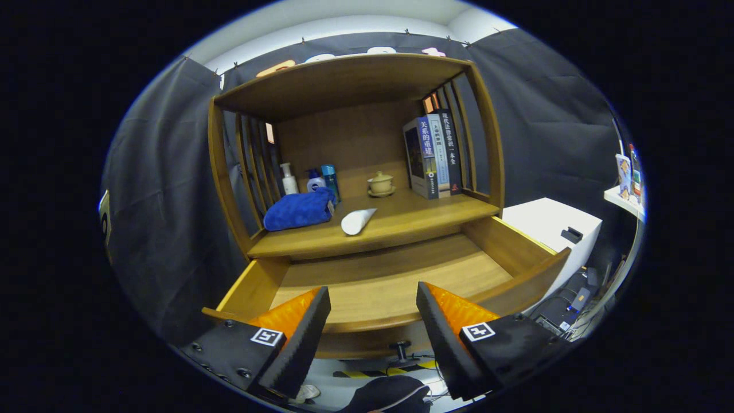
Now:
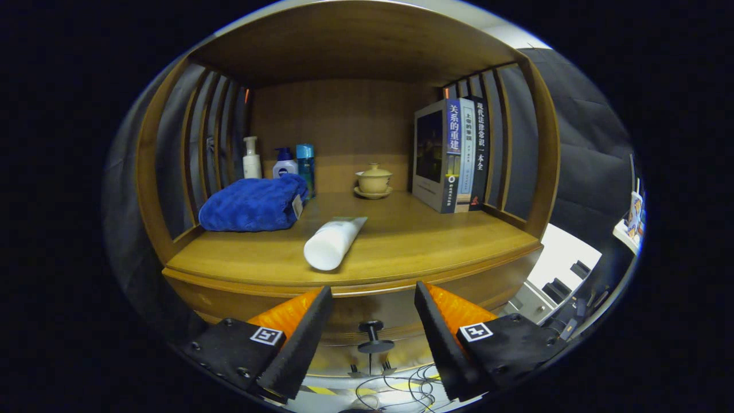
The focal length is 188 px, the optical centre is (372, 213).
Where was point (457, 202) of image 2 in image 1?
[440, 190]
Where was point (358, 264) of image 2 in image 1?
[372, 230]
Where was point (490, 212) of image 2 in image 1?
[467, 194]
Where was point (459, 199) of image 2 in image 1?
[440, 188]
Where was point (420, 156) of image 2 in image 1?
[411, 160]
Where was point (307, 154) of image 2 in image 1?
[330, 171]
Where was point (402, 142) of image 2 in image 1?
[399, 151]
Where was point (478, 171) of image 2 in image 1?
[452, 166]
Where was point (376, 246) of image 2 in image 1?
[384, 222]
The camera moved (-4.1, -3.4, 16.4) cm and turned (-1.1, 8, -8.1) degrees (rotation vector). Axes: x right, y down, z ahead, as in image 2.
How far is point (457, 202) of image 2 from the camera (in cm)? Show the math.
Match in image 1: (440, 190)
Lens distortion: too large to triangulate
Estimated depth ~ 33.8 cm
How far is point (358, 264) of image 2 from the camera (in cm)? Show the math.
Match in image 1: (372, 230)
Lens distortion: too large to triangulate
Estimated depth ~ 19.0 cm
